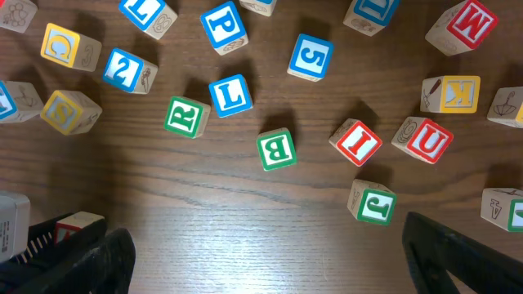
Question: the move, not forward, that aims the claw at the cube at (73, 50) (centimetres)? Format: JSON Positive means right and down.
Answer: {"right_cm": -15.9, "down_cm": -5.2}

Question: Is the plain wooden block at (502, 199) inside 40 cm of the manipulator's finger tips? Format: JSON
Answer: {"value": true}

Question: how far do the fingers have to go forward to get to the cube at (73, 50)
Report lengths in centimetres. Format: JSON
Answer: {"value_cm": 16.4}

